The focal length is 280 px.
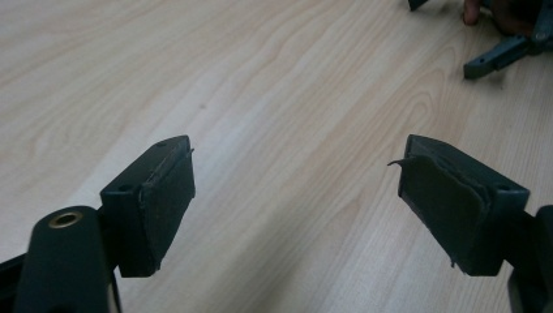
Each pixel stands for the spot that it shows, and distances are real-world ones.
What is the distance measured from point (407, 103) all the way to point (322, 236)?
0.128 m

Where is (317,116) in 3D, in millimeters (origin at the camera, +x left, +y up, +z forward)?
(-28, 28, 196)

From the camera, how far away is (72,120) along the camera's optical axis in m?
0.166

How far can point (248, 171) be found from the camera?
0.168 m

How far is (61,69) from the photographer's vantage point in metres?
0.184

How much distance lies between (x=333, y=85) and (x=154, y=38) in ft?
0.456

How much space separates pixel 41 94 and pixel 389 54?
10.12 inches

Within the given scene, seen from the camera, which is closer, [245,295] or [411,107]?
[245,295]

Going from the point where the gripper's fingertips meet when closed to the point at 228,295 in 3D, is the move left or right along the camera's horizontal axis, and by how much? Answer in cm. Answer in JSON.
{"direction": "left", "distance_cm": 3.3}

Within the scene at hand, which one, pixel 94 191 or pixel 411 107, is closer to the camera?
pixel 94 191

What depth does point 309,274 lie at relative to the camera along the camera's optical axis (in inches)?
5.67

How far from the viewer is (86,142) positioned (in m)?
0.161

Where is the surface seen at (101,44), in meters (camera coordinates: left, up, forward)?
(0.125, 0.080, 0.200)

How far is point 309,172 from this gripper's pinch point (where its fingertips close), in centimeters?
6.3

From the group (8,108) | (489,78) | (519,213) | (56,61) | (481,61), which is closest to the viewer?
(519,213)

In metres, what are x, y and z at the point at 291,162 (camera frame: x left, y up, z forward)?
(-0.009, -0.003, 0.175)

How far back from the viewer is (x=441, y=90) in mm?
231

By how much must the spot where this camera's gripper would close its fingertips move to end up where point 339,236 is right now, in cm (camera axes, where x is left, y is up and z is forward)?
(-2.5, -4.2, 4.5)

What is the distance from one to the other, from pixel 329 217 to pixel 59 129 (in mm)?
163

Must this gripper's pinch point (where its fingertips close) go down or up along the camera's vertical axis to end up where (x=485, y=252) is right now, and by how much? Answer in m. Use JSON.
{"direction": "down", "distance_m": 0.022}

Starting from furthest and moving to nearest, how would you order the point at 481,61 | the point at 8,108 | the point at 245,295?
the point at 481,61, the point at 8,108, the point at 245,295

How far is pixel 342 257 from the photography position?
0.151 metres

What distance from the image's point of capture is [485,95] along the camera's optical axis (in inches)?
9.30

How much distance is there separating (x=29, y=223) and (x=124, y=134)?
62 mm

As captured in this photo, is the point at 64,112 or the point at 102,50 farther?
the point at 102,50

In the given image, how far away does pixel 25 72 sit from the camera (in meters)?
0.178
